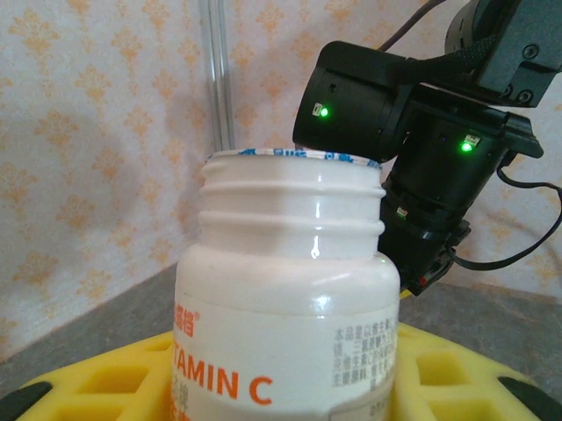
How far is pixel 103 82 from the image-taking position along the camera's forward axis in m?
0.540

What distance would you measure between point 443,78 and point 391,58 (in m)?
0.032

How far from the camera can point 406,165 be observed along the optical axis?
0.218m

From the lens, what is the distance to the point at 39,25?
45.4 cm

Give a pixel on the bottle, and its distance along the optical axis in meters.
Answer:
(290, 306), 0.054 meters

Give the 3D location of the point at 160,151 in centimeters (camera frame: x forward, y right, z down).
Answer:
(65.5, -22.1, -11.4)

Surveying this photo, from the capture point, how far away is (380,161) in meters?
0.216

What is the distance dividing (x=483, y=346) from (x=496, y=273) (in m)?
0.211

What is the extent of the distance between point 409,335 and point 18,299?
553 millimetres

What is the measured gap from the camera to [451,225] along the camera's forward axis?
221mm

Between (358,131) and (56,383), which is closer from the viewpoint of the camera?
(56,383)

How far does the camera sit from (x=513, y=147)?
19.4 centimetres

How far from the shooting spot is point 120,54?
22.04 inches

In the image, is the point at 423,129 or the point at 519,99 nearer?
the point at 519,99

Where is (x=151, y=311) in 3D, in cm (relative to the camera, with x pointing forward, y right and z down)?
(54.2, -19.7, 15.9)

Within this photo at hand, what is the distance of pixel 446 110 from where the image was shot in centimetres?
19.7

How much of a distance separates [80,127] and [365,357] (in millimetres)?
576

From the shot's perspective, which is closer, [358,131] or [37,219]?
[358,131]
